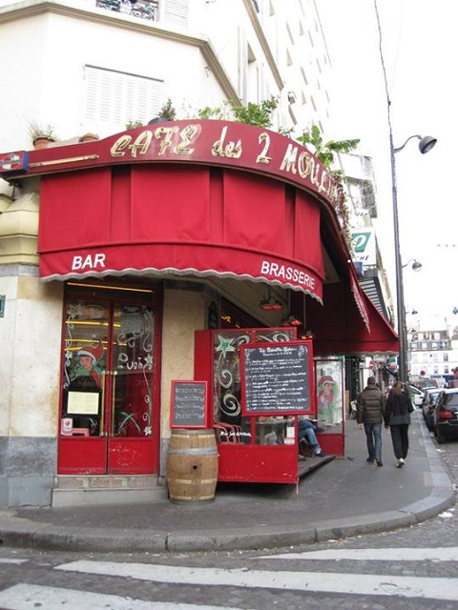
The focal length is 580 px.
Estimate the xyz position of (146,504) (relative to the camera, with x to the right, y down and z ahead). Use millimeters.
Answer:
(-1117, 2705, 7910)

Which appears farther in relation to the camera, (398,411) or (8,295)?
(398,411)

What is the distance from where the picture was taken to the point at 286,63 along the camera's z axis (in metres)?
20.6

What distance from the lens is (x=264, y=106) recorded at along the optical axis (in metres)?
9.45

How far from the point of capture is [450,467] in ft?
40.7

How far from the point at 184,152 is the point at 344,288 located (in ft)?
20.2

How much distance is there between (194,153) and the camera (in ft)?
24.7

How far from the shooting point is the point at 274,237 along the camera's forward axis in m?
7.88

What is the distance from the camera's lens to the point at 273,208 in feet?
26.2

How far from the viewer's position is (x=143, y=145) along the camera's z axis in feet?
24.8

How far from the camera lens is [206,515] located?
23.8ft

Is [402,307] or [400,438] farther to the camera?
[402,307]

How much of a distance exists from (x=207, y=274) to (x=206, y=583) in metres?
3.67

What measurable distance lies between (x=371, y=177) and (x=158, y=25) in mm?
29973

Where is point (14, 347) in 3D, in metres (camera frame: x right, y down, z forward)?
(-2.89, 0.57, 7.89)

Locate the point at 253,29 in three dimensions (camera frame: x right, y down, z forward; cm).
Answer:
(56, -638, 1350)

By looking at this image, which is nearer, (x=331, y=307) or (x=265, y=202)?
(x=265, y=202)

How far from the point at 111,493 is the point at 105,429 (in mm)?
896

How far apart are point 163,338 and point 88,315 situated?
45.3 inches

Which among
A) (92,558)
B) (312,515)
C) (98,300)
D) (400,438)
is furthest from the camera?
(400,438)

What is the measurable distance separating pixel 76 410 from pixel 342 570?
4.47 m

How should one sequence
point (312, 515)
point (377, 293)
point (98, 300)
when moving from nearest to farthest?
1. point (312, 515)
2. point (98, 300)
3. point (377, 293)

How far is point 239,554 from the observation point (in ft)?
19.7
